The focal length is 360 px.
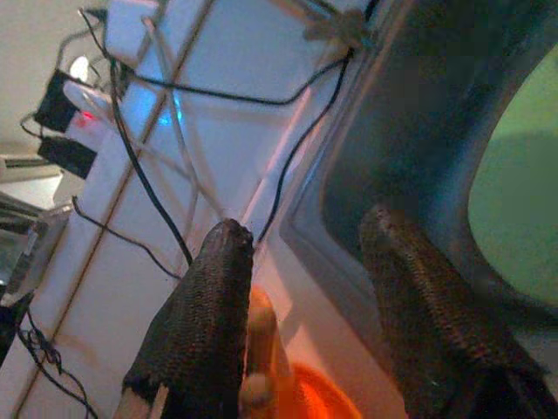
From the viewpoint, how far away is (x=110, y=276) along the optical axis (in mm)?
463

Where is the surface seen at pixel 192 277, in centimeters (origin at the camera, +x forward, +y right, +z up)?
(7.4, -1.9, -1.3)

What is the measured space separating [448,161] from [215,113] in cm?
29.5

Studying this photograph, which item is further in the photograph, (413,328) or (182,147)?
(182,147)

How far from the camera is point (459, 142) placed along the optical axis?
41.6 centimetres

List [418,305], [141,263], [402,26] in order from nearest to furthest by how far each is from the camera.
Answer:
[418,305], [402,26], [141,263]

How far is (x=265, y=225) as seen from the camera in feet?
1.580

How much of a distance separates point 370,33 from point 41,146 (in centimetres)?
46.4

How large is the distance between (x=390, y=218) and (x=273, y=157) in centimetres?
40.2

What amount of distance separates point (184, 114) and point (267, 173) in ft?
0.433

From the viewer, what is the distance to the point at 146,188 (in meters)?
0.387

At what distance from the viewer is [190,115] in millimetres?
452

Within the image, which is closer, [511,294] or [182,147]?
[511,294]

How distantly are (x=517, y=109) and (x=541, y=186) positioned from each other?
7.1 centimetres

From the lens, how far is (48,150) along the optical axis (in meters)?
0.488

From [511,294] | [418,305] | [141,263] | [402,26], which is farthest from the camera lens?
[141,263]

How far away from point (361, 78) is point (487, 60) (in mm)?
151

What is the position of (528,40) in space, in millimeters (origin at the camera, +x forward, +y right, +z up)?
(402, 285, 201)

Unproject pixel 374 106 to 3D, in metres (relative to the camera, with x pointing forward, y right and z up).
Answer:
(0.399, 0.105, 0.123)

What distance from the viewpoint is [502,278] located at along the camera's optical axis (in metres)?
0.292

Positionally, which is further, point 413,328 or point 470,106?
point 470,106

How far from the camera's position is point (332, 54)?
45.4 cm

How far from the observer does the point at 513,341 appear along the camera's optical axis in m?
0.059
